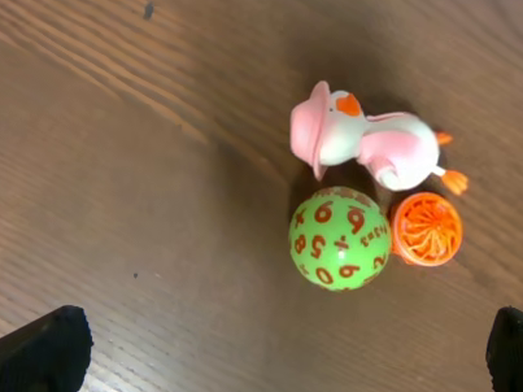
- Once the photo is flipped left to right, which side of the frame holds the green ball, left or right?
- left
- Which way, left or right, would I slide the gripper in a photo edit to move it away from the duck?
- left
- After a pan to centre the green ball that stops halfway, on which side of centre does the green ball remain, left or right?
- right
